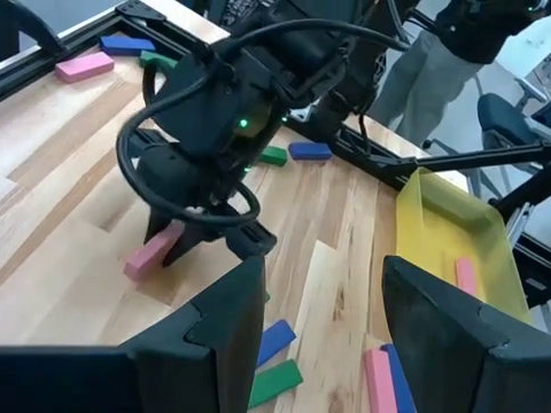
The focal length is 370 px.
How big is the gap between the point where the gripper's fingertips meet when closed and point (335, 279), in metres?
0.386

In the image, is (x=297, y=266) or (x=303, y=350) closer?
(x=303, y=350)

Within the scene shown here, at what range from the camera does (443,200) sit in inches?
25.16

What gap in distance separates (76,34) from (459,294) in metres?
0.608

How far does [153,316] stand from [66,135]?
23.9 cm

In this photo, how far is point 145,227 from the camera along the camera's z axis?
0.414 meters

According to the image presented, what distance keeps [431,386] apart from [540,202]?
2.214 feet

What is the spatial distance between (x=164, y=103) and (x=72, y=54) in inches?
13.91

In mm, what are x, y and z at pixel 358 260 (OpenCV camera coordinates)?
(118, 77, 519)

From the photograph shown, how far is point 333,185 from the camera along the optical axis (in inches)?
23.55

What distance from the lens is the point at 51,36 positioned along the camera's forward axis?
18.81 inches

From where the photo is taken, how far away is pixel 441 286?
82 mm

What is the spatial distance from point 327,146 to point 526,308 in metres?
0.393

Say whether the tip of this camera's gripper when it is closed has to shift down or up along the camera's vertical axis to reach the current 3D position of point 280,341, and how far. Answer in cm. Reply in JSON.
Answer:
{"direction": "down", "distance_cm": 12.0}

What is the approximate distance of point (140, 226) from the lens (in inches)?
16.25

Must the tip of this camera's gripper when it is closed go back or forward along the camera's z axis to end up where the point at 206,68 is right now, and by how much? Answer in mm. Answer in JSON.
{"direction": "forward", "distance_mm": 151}

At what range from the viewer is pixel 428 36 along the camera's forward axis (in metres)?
1.511

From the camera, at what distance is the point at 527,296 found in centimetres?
73.9

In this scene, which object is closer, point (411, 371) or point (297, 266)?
point (411, 371)

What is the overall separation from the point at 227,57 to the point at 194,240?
0.187 meters

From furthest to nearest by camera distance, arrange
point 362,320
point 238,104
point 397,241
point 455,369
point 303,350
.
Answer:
point 397,241, point 362,320, point 303,350, point 238,104, point 455,369

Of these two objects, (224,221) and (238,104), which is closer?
(238,104)

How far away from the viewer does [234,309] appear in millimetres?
73

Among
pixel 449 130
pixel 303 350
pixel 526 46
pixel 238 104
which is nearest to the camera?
pixel 238 104

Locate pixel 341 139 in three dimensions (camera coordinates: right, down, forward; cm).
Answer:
(11.7, -11.8, 65.1)

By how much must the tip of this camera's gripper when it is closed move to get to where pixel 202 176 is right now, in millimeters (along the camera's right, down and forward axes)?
(-74, -45, 198)

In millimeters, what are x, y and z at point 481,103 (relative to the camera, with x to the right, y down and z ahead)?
(1280, -638, 2239)
